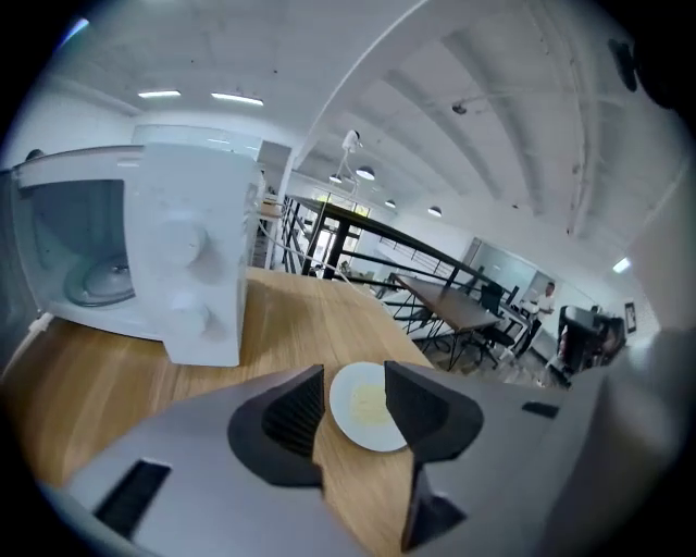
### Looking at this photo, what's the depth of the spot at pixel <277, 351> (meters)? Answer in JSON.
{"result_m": 0.256}

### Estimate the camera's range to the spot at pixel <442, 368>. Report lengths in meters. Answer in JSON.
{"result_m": 1.494}

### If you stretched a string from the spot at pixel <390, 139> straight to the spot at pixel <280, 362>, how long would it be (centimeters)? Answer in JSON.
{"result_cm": 539.3}

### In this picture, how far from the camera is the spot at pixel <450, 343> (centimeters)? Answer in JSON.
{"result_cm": 201.1}

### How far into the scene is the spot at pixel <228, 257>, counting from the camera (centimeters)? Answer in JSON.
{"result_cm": 12.3}

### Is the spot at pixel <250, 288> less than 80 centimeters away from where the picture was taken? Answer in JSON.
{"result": true}

